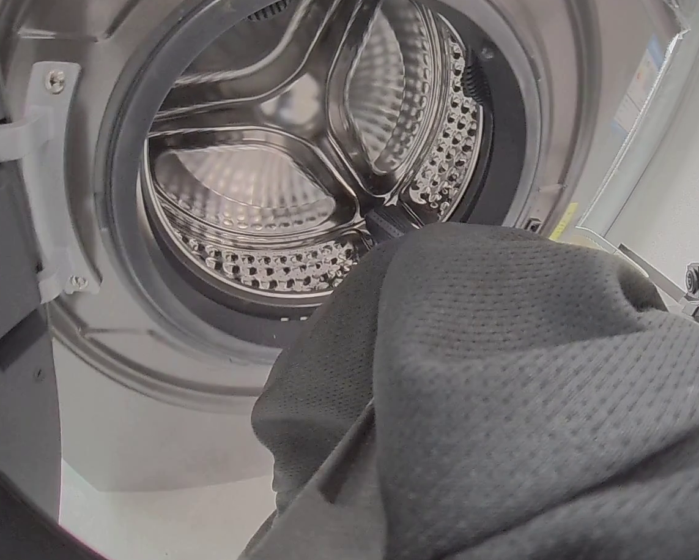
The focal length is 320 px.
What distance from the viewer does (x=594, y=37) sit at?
0.499ft

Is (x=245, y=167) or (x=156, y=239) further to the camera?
(x=245, y=167)

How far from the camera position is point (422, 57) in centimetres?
41.4

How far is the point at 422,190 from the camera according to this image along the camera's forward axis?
52.1cm

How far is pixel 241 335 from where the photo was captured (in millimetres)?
262

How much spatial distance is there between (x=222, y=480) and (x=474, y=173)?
53.4 cm

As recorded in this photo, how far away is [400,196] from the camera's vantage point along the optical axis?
21.95 inches

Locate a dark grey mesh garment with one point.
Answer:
(571, 413)

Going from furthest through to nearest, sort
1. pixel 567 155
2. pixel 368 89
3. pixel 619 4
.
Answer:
pixel 368 89 → pixel 567 155 → pixel 619 4

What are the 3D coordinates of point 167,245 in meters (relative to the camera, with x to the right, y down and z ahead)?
(-0.142, -0.022, 0.238)

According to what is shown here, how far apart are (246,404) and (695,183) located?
2493 millimetres

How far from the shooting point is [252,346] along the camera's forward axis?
0.869ft

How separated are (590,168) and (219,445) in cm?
51.4

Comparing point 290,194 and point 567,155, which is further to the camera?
point 290,194

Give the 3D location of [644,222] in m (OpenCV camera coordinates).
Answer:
(1.969, -0.312, 1.536)

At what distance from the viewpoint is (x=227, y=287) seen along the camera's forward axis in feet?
0.968

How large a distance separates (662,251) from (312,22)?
7.982 ft

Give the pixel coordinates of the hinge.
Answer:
[36, 153]

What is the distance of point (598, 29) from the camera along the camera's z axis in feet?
0.481
